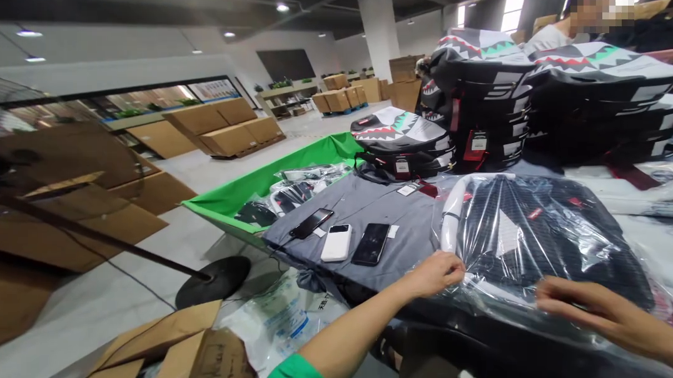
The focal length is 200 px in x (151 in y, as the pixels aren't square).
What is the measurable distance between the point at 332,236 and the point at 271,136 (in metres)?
4.857

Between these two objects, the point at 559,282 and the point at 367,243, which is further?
the point at 367,243

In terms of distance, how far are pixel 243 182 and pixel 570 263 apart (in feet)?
7.111

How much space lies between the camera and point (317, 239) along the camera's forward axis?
0.668 metres

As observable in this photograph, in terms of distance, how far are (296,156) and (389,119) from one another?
1563 millimetres

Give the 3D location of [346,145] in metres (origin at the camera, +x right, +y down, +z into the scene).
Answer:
(0.149, -0.763, 2.630)

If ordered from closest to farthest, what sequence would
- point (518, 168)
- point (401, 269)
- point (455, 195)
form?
point (401, 269) < point (455, 195) < point (518, 168)

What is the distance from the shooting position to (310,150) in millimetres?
2485

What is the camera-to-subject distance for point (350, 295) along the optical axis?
62.0 cm

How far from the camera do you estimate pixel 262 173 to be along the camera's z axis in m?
2.176

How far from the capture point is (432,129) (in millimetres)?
797

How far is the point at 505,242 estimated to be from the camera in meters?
0.363

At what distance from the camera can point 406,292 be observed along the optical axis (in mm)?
291

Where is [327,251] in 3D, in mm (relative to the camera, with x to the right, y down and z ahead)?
(-18, 241, 591)

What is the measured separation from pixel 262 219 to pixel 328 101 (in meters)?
5.685

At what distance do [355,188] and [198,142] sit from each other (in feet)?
18.643

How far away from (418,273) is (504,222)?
0.315m

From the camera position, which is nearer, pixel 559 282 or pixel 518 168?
pixel 559 282

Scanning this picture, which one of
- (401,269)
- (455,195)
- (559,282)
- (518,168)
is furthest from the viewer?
(518,168)

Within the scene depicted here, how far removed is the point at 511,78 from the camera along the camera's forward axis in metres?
0.499

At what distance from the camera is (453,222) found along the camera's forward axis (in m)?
0.466

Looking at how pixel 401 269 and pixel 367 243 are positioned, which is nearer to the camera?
pixel 401 269

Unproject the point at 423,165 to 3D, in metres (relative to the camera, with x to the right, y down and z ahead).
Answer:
(0.339, -0.120, 0.713)
